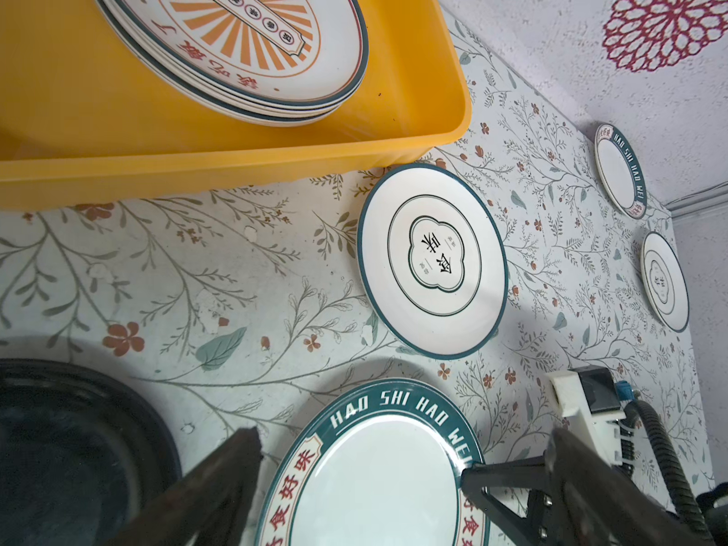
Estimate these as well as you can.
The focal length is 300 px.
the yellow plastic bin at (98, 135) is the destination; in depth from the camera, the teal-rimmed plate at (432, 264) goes closer
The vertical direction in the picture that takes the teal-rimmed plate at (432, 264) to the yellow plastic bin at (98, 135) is up.
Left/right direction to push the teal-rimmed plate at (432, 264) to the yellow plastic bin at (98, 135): left.
